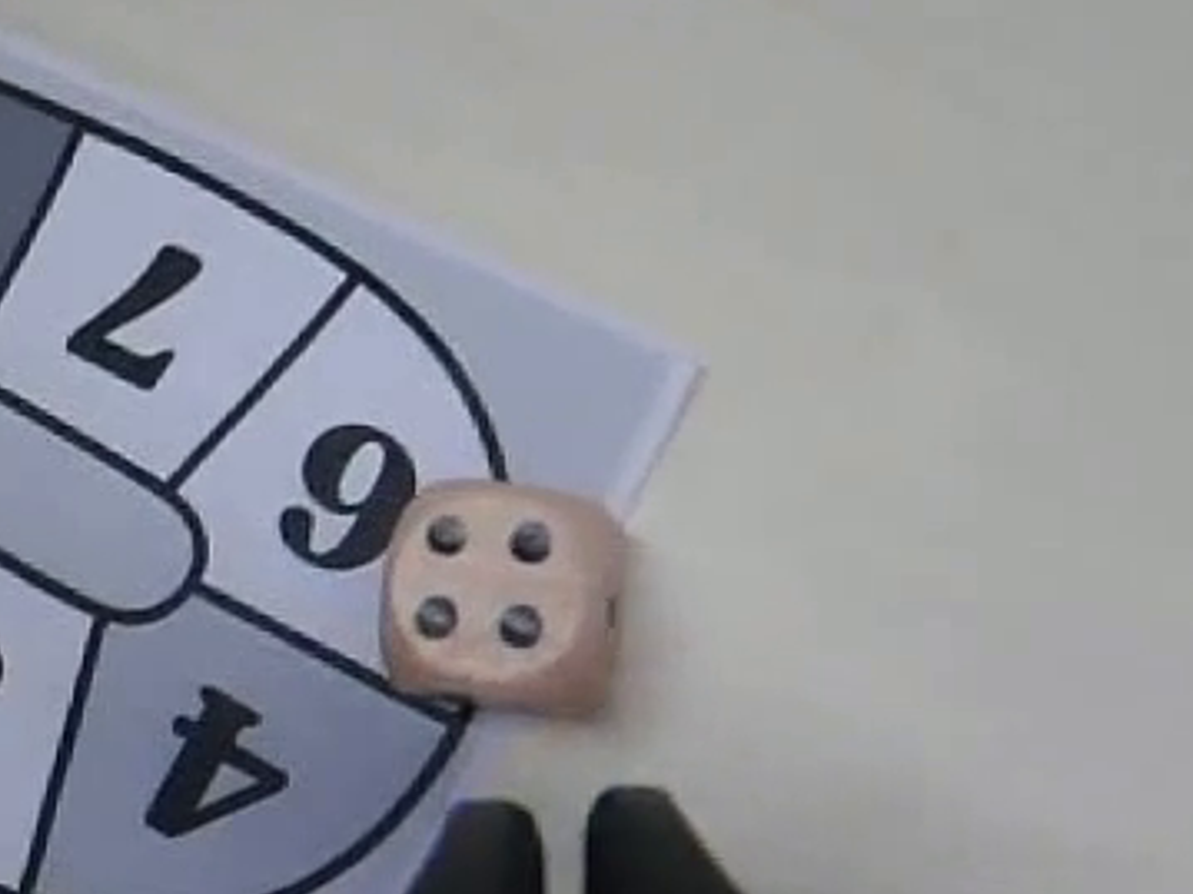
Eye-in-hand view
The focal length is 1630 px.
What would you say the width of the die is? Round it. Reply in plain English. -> My estimate is 3 cm.
